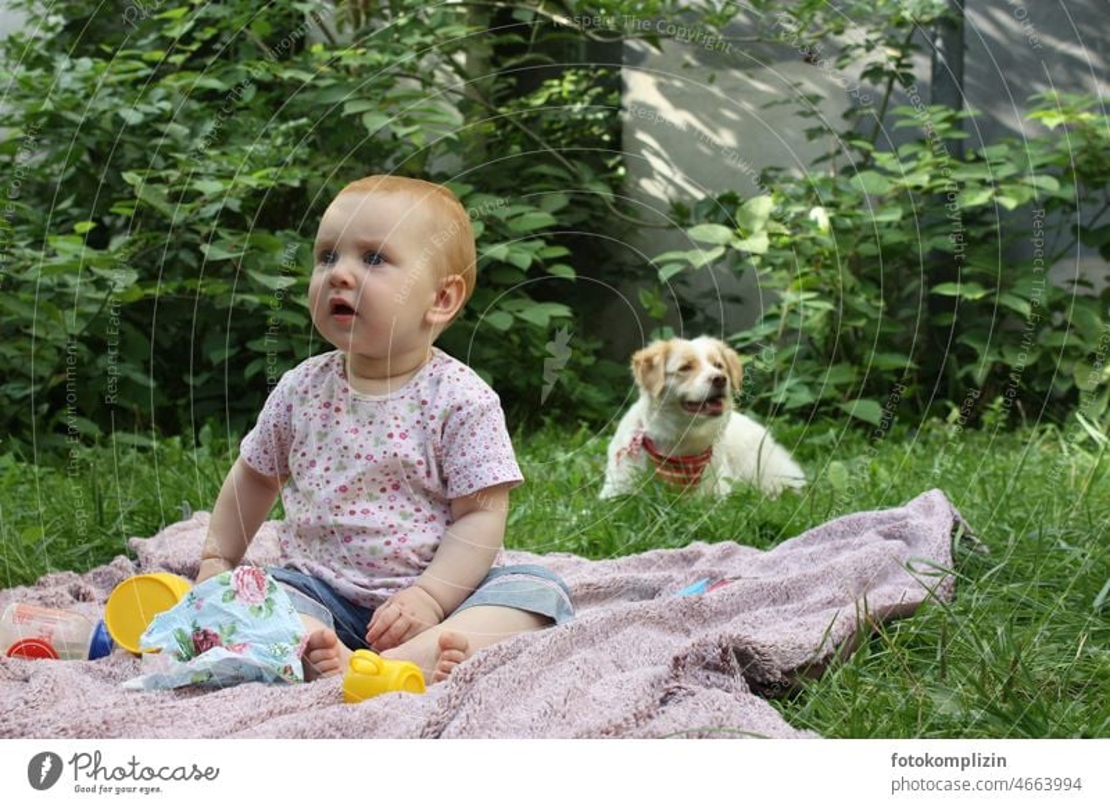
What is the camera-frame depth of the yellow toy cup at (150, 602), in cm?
138.3
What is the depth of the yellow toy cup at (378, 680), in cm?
116.7
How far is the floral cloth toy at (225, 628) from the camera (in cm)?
123.7
